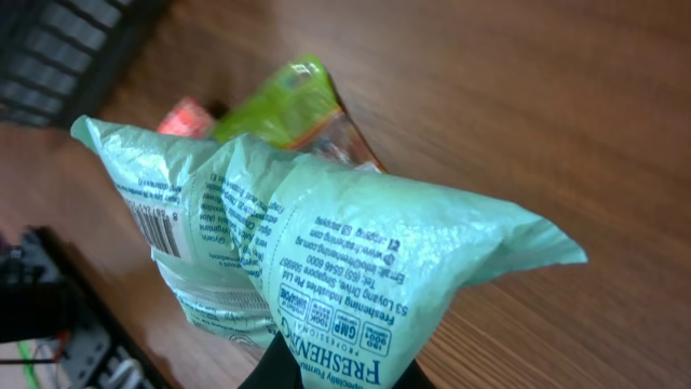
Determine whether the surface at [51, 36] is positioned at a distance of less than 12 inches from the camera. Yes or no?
no
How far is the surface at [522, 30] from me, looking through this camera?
roughly 11.8 inches
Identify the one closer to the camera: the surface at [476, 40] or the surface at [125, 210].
the surface at [476, 40]
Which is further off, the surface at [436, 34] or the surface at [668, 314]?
the surface at [436, 34]
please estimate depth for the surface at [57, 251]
roughly 17.8 inches
